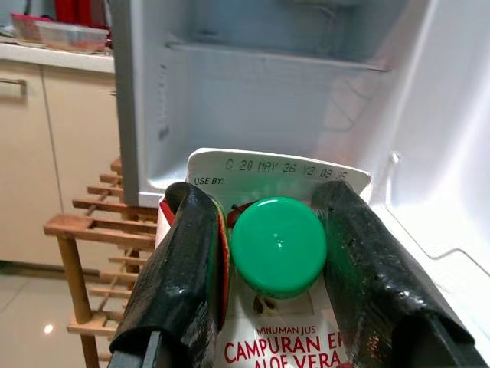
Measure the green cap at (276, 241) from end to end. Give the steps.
True size ≈ 2.7 cm
Opposite edges: (257, 202), (302, 292)
Size in pixels = √((302 − 257)² + (292 − 202)²) = 101 px
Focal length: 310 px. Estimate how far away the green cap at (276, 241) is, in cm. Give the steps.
Depth = focal length × true size / size in pixels = 310 × 2.7 / 101 = 8.3 cm
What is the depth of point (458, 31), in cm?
26.9
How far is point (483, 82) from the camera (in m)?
0.273
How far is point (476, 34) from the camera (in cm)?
26.8
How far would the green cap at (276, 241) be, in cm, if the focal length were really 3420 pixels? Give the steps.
Depth = focal length × true size / size in pixels = 3420 × 2.7 / 101 = 91.4 cm
